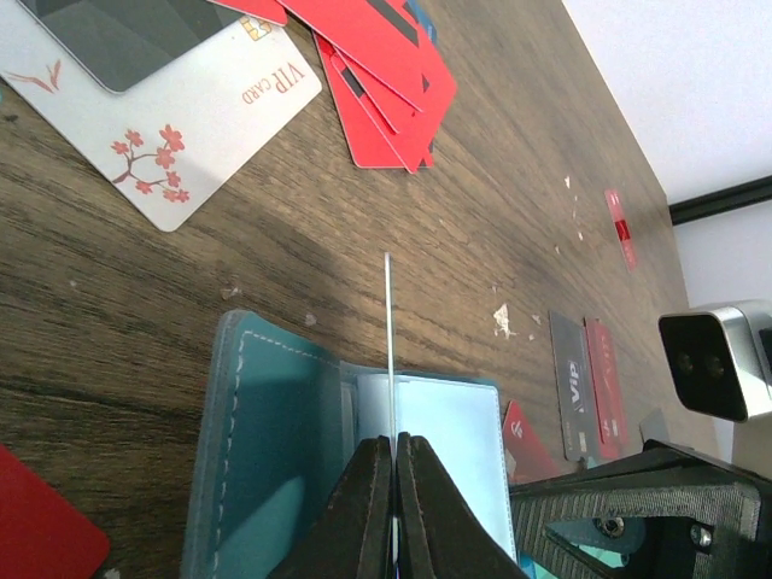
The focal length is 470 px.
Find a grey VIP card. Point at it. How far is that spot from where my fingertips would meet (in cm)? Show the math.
Where the fingertips would meet: pixel (394, 465), depth ≈ 9.5 cm
Grey VIP card: pixel (569, 338), depth ≈ 29.8 cm
Ahead = object depth - fingertip depth = 29.8 - 9.5 = 20.3 cm
Right of the fingertips ≈ 11.3 cm
Down from the fingertips ≈ -0.6 cm
Distance = sqrt(ahead^2 + right^2 + down^2) = sqrt(20.3^2 + 11.3^2 + (-0.6)^2) = 23.2 cm
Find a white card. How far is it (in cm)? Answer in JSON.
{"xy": [167, 139], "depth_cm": 11.3}
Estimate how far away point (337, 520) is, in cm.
6.2
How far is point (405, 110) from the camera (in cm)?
19.9
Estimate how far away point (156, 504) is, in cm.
9.4
